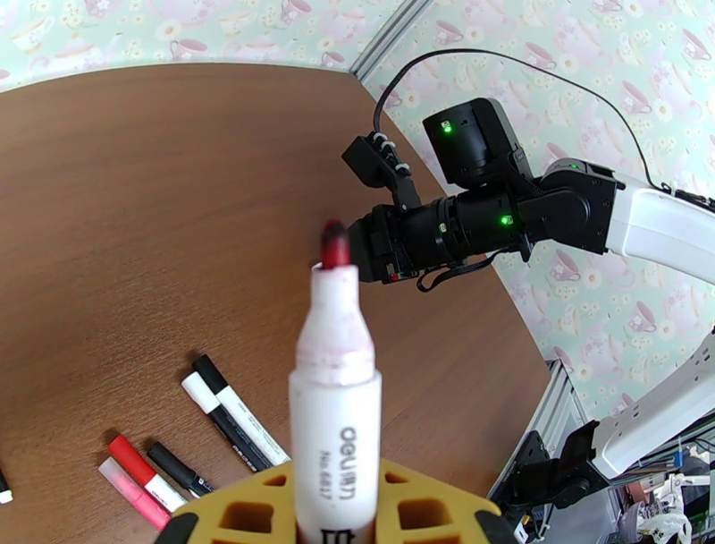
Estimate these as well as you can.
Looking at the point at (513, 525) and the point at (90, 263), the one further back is the point at (513, 525).
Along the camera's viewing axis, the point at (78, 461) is 0.192m out.
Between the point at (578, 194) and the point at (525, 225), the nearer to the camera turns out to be the point at (578, 194).
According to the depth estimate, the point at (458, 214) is 0.298m from the camera.
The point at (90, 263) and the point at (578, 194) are 0.385m apart.
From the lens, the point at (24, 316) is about 0.210m away.
